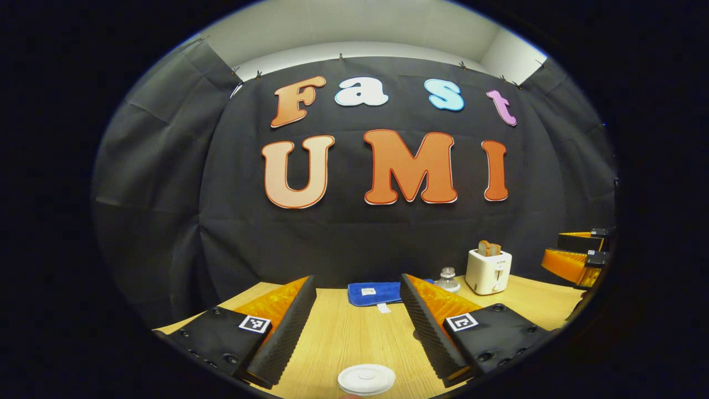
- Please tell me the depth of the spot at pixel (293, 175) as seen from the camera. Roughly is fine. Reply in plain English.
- The estimated depth of the spot at pixel (293, 175) from the camera is 67 cm.
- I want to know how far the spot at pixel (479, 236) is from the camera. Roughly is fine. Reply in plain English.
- The scene depth at the spot at pixel (479, 236) is 59 cm.
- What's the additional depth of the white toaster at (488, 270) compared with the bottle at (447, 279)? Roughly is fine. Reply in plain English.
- Along the viewing axis, the white toaster at (488, 270) lies beyond the bottle at (447, 279) by 13 cm.
